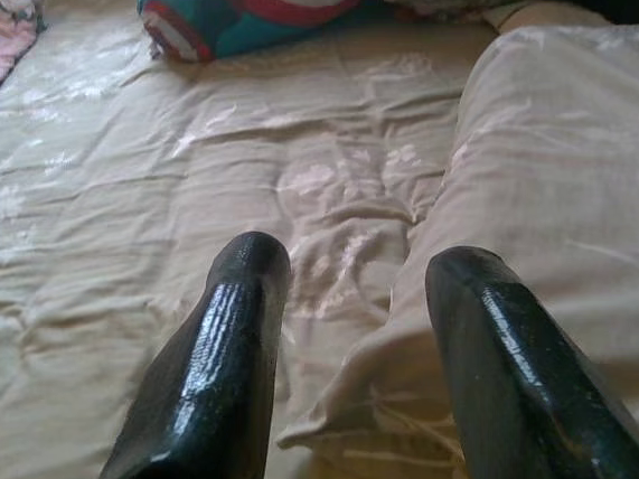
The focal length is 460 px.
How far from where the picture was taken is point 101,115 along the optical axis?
2.414ft

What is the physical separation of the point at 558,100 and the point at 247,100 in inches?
17.94

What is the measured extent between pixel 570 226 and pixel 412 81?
1.482 feet

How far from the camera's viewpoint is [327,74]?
2.440ft

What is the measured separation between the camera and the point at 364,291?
1.411 ft

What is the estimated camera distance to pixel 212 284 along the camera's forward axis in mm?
80

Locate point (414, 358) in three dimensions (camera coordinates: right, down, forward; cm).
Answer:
(5.8, 7.3, 27.4)

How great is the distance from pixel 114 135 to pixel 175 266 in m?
0.317

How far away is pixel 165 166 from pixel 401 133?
1.076ft

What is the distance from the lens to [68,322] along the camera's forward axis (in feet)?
1.462

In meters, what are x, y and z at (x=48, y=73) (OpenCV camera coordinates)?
(-0.518, -0.318, 0.858)

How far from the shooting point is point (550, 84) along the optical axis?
46.5cm

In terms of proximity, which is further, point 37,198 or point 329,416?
point 37,198

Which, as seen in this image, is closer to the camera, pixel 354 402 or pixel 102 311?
pixel 354 402

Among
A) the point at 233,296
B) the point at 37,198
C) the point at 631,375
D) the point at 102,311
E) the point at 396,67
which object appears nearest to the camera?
the point at 233,296

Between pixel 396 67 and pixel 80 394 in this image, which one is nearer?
pixel 80 394

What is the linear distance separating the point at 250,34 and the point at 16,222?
0.479 m

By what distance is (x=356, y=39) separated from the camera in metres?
0.811

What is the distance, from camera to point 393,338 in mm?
278

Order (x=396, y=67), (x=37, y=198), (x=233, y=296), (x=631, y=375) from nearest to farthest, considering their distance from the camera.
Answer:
(x=233, y=296) < (x=631, y=375) < (x=37, y=198) < (x=396, y=67)

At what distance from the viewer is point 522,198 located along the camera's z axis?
13.73 inches

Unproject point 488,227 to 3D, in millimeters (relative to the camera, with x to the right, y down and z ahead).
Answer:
(125, -8, 332)

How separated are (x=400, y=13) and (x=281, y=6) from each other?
0.754 ft
